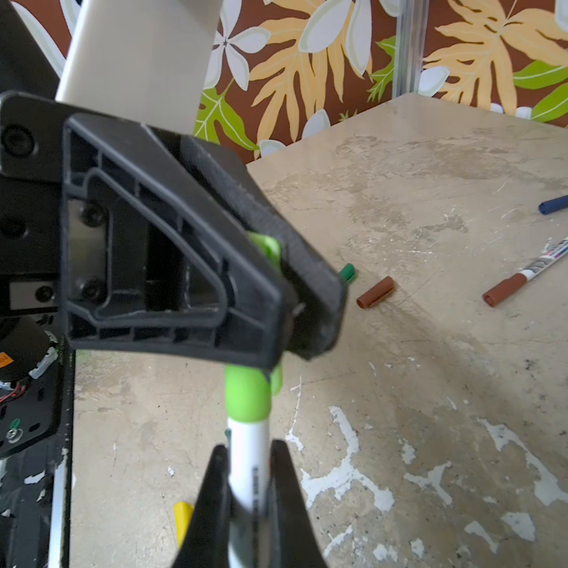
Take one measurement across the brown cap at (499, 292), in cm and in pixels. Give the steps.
Real span: about 4.3 cm
Opposite edges: (485, 302), (524, 275)
Span in pixels = sqrt((524 - 485)^2 + (302 - 275)^2) = 47 px
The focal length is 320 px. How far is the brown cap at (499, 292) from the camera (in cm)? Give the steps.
Depth = focal length * real span / span in pixels = 320 * 4.3 / 47 = 29.3 cm
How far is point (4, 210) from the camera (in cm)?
9.2
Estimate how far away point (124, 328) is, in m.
0.091
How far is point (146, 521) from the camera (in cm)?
23.8
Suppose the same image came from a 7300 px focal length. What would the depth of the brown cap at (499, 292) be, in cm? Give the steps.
Depth = focal length * real span / span in pixels = 7300 * 4.3 / 47 = 667.9 cm
